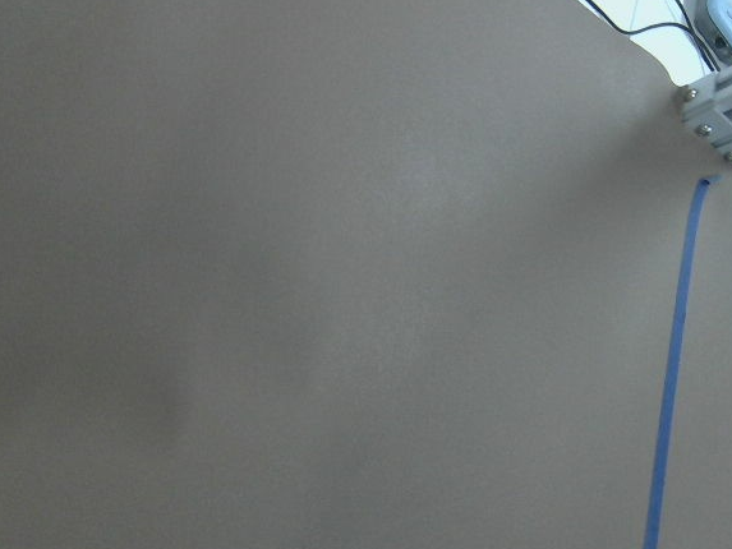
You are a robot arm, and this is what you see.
The distance separating the surface at 610,278 and the surface at 708,414 is roughly 10.5 centimetres.
From the viewpoint of this photo, the surface at 148,55 is 23.7 centimetres away.
The surface at 565,90 and the surface at 382,150 sit about 14.3 centimetres from each other.
Seen from the camera, the surface at 610,278 lies at a depth of 33.5 centimetres.
Seen from the camera, the surface at 708,414 lies at a depth of 34.8 centimetres.
From the look of it, the surface at 382,150 is 28.0 centimetres from the camera.
In this image, the depth of the surface at 565,90 is roughly 35.3 centimetres.
